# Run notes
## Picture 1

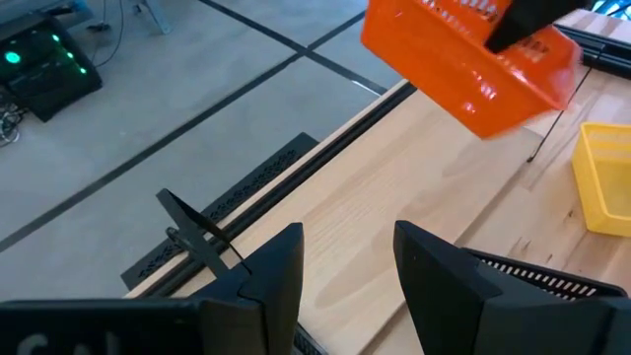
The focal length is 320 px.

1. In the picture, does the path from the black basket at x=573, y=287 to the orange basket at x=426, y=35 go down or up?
up
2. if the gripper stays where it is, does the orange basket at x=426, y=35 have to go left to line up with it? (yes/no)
yes
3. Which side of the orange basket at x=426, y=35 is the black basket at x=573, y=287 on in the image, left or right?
right
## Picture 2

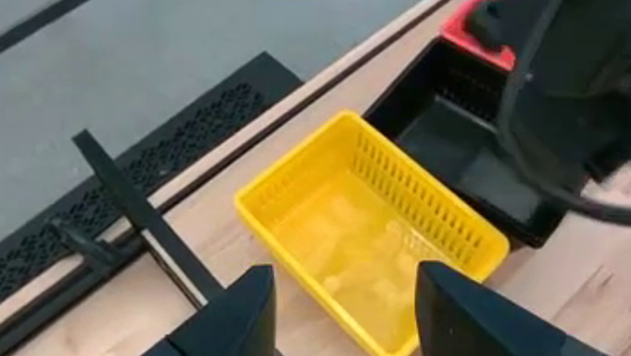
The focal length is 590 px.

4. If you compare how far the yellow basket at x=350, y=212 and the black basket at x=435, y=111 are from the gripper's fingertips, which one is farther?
the black basket
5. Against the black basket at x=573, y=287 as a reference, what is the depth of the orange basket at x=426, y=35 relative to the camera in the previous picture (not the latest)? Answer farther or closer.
closer
